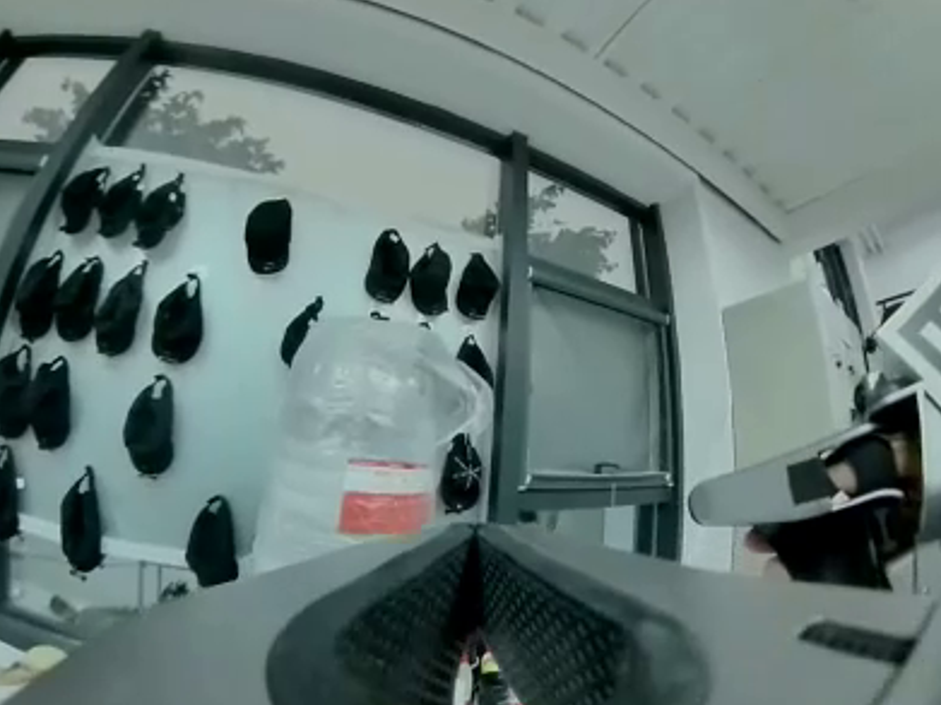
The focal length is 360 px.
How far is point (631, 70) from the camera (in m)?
1.388
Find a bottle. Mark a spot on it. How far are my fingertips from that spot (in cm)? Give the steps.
Where the fingertips would meet: pixel (490, 513), depth ≈ 11.0 cm
Bottle: pixel (371, 434), depth ≈ 46.7 cm
Ahead = object depth - fingertip depth = 46.7 - 11.0 = 35.7 cm
Right of the fingertips ≈ -13.3 cm
Down from the fingertips ≈ 6.4 cm
Distance = √(ahead² + right² + down²) = √(35.7² + (-13.3)² + 6.4²) = 38.6 cm
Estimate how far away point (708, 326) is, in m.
1.479
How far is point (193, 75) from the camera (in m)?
1.075
